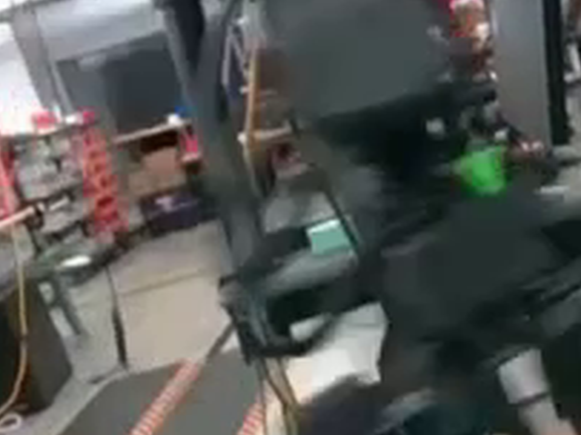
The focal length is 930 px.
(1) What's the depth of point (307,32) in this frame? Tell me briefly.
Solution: Along the camera's viewing axis, point (307,32) is 333 millimetres out.
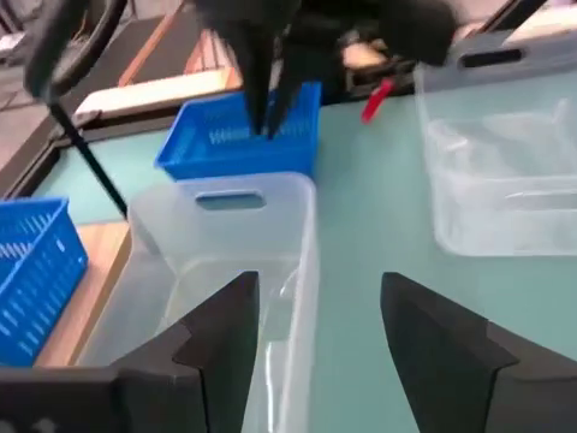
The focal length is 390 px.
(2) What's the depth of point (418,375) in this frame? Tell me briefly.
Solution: Along the camera's viewing axis, point (418,375) is 83 millimetres out.
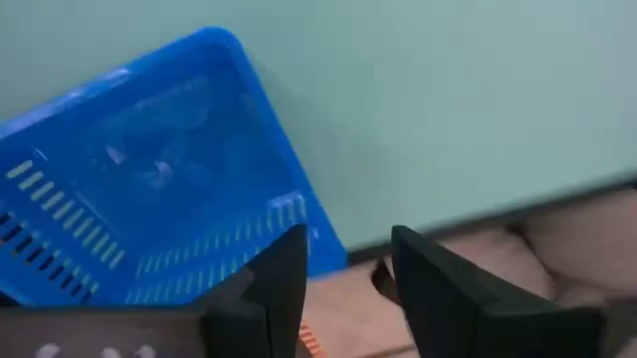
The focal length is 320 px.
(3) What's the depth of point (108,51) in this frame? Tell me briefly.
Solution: Along the camera's viewing axis, point (108,51) is 164 millimetres out.
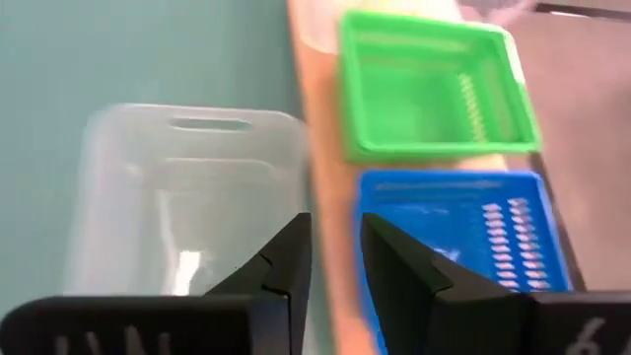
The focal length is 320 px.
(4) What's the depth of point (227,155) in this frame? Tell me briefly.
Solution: Along the camera's viewing axis, point (227,155) is 295 millimetres out.
